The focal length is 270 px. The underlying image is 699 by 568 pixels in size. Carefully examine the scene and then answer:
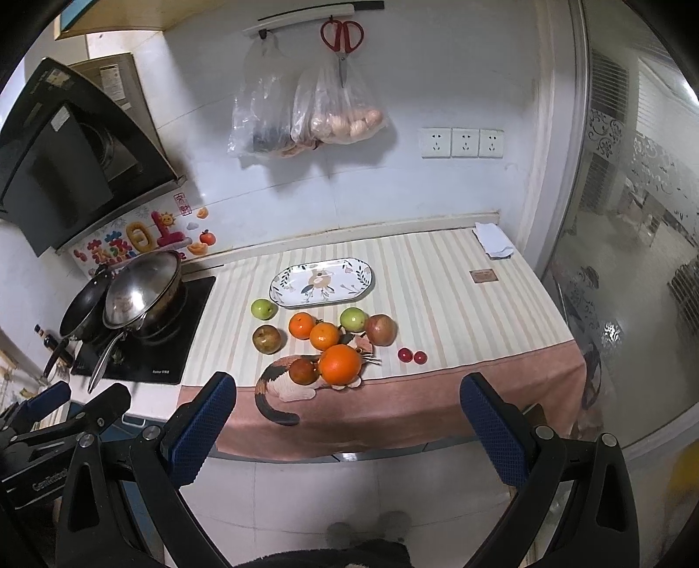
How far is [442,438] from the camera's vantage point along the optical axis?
0.55 metres

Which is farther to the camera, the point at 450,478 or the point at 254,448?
the point at 450,478

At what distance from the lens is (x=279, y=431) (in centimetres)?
49.6

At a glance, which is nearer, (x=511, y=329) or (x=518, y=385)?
(x=518, y=385)

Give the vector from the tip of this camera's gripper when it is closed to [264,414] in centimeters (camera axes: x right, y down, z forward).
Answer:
(-17.4, 20.9, 37.4)

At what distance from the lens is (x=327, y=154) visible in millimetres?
657

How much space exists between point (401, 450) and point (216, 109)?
4.591ft

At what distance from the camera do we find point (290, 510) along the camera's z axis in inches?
36.14

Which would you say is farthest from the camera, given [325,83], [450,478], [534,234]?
[450,478]

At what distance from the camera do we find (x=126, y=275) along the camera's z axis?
598mm

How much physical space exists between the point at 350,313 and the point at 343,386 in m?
0.16

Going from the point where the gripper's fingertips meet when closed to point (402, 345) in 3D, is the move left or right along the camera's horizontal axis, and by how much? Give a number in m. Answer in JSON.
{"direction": "right", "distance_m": 0.118}

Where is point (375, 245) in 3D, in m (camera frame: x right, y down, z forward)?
(0.085, -0.156, 0.826)

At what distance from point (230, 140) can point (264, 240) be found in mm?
401

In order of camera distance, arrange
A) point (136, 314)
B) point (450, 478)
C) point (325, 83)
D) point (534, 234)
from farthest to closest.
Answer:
1. point (450, 478)
2. point (534, 234)
3. point (136, 314)
4. point (325, 83)

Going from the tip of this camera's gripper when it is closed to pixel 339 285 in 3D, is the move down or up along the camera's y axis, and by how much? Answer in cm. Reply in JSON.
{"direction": "up", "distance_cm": 6.5}

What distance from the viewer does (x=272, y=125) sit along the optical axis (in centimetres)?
49.1

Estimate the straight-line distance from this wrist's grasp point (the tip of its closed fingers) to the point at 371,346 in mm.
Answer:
466

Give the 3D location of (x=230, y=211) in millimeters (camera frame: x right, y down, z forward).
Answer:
(-363, -265, 757)

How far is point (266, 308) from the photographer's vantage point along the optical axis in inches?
25.94

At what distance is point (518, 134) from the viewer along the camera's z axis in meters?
0.58

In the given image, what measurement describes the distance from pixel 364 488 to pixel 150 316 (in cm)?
106.5

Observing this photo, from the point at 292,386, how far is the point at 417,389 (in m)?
0.26

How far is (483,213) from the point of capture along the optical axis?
804 mm

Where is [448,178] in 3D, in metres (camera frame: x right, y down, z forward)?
(0.304, -0.355, 0.716)

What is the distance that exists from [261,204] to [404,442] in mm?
752
